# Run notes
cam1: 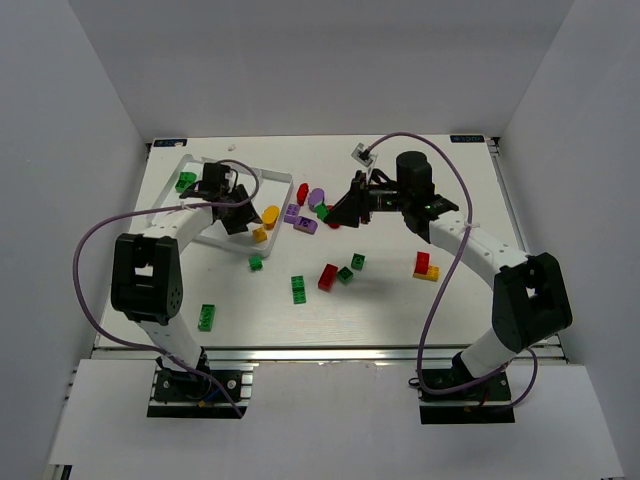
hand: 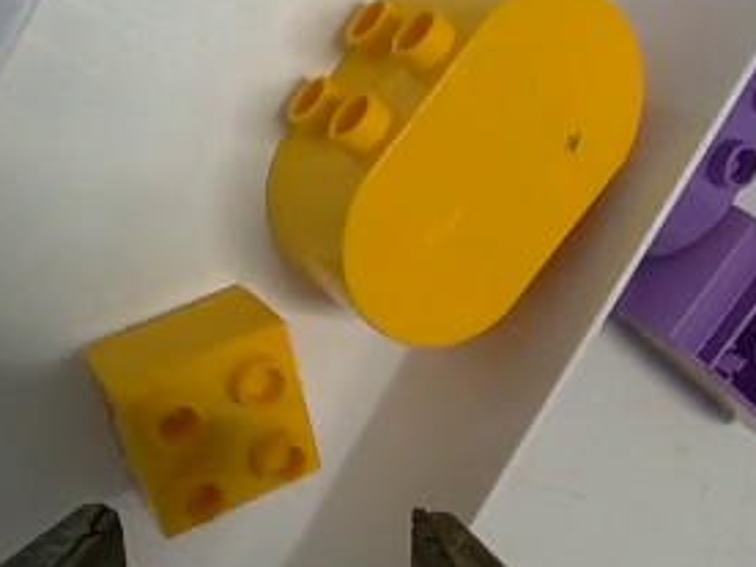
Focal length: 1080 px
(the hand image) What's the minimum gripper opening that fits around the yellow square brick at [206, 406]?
3.2 centimeters.
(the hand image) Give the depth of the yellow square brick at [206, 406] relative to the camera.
18.1 centimeters.
